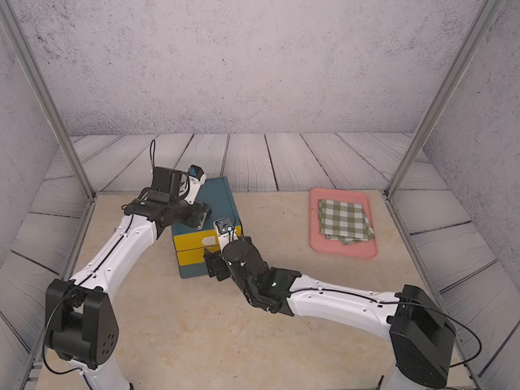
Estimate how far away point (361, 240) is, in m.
1.079
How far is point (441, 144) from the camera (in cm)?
99.7
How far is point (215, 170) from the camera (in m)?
1.197
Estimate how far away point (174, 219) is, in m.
0.725
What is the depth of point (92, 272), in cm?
49.7
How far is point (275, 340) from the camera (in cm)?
87.5
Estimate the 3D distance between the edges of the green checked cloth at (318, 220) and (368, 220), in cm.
17.7
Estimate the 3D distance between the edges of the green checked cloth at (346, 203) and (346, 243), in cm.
16.5
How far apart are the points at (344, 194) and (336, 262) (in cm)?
32.2
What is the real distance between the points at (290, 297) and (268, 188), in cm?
74.1
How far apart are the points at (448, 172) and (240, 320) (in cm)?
76.5
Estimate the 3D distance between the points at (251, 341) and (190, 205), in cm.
41.2
